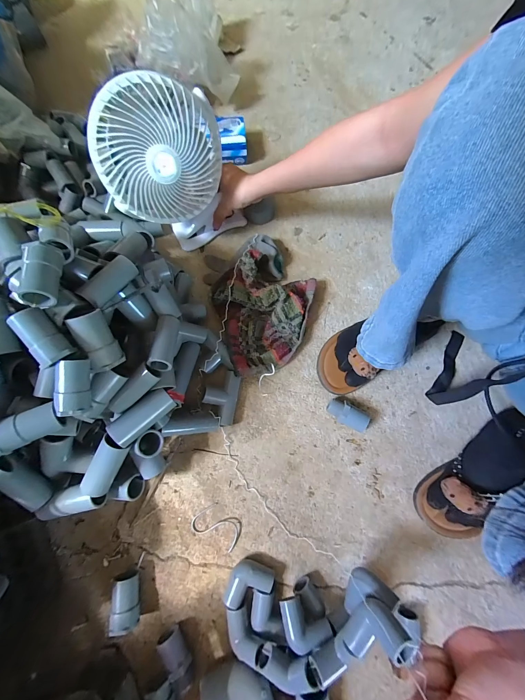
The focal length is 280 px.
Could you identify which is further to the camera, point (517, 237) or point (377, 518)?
point (377, 518)

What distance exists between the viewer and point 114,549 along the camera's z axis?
0.414 metres

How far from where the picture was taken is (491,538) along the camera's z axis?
10.44 inches

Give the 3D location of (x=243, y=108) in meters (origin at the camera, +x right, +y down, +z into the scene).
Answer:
(-0.045, -0.580, 0.666)

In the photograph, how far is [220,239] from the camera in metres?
0.557

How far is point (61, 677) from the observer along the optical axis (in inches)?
14.51

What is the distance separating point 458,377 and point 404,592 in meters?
0.342

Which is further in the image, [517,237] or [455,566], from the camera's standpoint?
[455,566]

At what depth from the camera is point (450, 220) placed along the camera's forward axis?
13.6 centimetres

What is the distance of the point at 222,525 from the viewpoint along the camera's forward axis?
42.0 centimetres

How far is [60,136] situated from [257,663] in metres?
0.890

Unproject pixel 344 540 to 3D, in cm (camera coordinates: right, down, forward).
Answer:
(12.4, 28.8, 41.9)

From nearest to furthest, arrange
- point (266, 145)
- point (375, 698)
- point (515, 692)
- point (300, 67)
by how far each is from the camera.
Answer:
point (515, 692), point (375, 698), point (266, 145), point (300, 67)

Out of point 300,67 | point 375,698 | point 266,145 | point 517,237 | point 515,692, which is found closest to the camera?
point 517,237

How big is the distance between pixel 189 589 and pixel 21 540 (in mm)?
249

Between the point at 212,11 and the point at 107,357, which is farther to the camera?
the point at 212,11

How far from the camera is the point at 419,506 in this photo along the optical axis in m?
0.420

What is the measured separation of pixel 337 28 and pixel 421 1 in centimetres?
27.0

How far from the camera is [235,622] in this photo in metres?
0.377

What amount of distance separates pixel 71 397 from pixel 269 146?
657 mm

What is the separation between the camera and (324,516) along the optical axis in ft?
1.396

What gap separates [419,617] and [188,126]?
0.756 metres

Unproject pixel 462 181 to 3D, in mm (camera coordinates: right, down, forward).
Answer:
(91, -76, 126)
